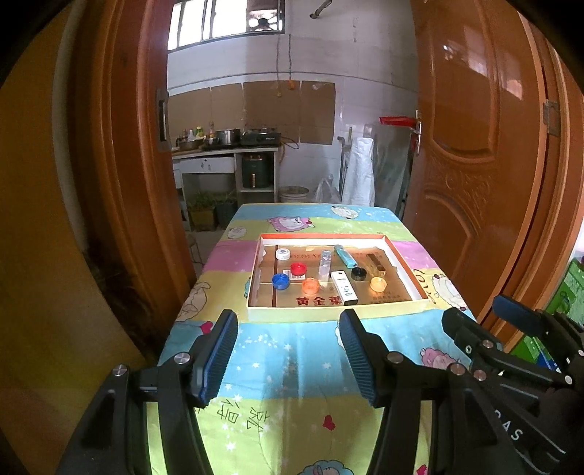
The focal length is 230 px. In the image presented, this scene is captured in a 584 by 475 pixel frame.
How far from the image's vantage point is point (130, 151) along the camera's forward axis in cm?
20.3

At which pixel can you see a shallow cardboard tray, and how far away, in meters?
[330,311], 0.317 meters

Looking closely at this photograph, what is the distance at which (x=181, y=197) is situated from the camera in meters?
1.834

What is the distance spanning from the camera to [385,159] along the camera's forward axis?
5.101 feet

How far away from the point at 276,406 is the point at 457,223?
0.856 meters

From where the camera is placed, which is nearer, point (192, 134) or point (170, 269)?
point (170, 269)

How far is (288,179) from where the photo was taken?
2.159 metres

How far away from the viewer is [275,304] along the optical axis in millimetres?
361

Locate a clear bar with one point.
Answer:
[324, 264]

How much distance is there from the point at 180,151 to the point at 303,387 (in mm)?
2008

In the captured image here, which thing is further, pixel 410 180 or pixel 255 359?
pixel 410 180

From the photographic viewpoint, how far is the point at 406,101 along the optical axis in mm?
1678

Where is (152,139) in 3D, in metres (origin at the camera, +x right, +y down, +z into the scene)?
(-0.186, -0.157, 0.233)

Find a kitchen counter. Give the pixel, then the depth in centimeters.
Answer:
(223, 152), 155.5 centimeters

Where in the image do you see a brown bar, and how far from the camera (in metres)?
(376,261), 0.430 metres

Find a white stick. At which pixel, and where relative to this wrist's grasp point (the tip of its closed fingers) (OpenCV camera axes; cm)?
(344, 288), offset (9.4, 2.1, 24.4)

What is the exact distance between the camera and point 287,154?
2027mm

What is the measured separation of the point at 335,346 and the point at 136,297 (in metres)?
0.292

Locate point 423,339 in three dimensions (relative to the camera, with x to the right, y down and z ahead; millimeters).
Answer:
(210, 131, 287)

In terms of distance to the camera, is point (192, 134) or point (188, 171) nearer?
point (188, 171)

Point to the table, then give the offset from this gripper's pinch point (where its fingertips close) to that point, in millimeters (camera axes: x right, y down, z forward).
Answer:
(292,362), offset (4, 105, 141)

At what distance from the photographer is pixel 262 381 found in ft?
0.809

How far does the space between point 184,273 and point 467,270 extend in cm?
84.8
